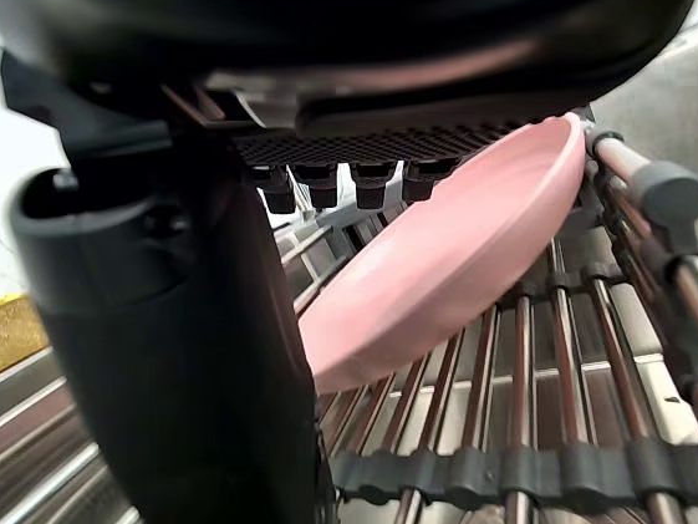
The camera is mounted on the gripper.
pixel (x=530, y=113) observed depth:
6.2cm
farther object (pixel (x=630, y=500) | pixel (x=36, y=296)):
pixel (x=630, y=500)
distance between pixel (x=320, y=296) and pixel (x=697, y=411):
24.9cm
